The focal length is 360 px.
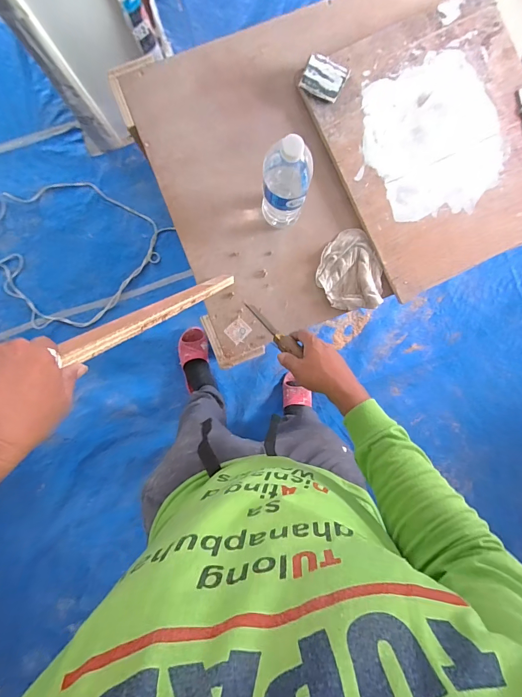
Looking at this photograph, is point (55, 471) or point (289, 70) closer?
point (289, 70)

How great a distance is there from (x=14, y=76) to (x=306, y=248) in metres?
1.482

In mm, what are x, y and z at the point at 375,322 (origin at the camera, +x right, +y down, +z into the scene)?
(475, -107, 1456)

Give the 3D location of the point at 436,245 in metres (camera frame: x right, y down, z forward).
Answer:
(0.363, -0.212, 0.725)

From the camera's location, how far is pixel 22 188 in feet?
4.756

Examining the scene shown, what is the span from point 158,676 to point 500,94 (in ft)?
3.336

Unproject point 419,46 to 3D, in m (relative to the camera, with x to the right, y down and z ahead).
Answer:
(0.318, -0.603, 0.708)

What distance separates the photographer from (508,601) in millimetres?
280

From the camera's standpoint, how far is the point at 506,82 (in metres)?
0.711

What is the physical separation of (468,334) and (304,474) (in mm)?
1325

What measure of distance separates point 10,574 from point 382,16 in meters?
2.129

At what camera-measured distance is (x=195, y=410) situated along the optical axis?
93.4 cm

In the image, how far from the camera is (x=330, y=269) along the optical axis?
0.729m

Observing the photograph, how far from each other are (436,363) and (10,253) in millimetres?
1769

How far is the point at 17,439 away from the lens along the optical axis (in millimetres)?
277

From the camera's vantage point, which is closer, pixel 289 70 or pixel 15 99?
pixel 289 70

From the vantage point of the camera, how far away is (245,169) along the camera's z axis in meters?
0.726

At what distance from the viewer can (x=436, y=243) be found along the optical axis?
0.726 metres

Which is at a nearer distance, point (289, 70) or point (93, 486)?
point (289, 70)

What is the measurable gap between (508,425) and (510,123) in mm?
1228

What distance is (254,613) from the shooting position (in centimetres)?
21.9
